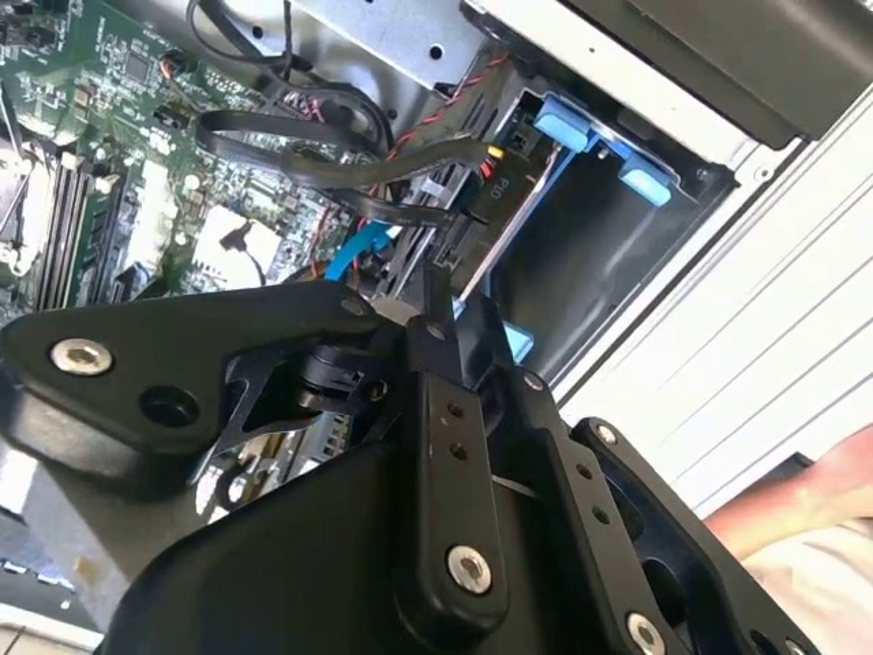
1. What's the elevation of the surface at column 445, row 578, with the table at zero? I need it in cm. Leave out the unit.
27.9
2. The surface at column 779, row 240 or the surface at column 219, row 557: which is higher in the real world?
surface at column 219, row 557
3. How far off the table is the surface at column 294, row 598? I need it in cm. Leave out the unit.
28.3
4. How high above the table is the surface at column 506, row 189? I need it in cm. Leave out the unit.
14.8
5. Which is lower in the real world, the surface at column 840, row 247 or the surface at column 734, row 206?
surface at column 840, row 247
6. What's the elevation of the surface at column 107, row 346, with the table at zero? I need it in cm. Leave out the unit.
25.9
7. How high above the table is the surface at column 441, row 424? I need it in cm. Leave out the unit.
25.0
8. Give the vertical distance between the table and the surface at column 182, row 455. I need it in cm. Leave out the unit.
27.1
